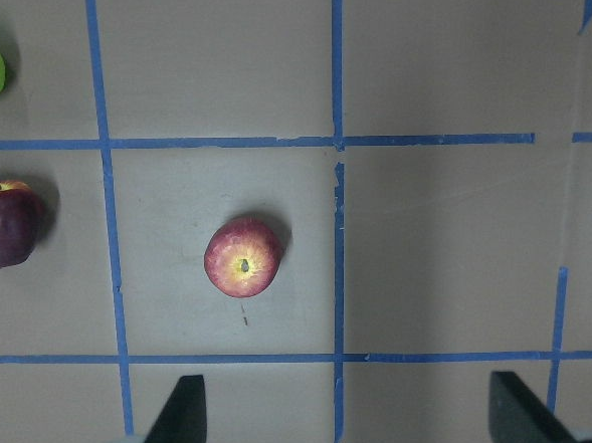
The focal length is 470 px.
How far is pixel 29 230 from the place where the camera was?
45.9 centimetres

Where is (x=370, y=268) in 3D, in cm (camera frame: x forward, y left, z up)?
(49.9, -8.0, -5.1)

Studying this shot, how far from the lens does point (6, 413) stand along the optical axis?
0.547 m

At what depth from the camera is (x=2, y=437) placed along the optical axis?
55.4cm

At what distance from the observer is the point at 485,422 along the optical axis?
1.739ft

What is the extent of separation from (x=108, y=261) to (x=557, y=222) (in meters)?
0.478

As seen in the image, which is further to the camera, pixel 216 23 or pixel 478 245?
pixel 478 245

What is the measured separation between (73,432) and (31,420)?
5.0 cm

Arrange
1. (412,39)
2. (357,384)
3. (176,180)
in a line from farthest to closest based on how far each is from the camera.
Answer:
(357,384) > (176,180) > (412,39)

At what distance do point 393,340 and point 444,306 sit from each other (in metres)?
0.067

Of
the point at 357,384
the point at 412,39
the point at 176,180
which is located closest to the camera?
the point at 412,39

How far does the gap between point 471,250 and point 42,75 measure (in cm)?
47.5

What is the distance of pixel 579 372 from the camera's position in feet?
1.685

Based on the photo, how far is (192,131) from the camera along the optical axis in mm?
476

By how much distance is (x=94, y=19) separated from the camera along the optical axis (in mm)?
458

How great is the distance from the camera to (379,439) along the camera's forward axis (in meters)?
0.539

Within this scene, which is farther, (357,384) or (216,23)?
(357,384)

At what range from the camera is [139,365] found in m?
0.530

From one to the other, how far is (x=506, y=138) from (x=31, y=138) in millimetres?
484

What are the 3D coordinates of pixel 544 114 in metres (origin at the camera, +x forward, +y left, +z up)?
(0.460, -0.249, 0.108)

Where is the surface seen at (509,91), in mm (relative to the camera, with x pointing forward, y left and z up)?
(457, -212, 129)

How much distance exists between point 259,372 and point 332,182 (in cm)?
22.8
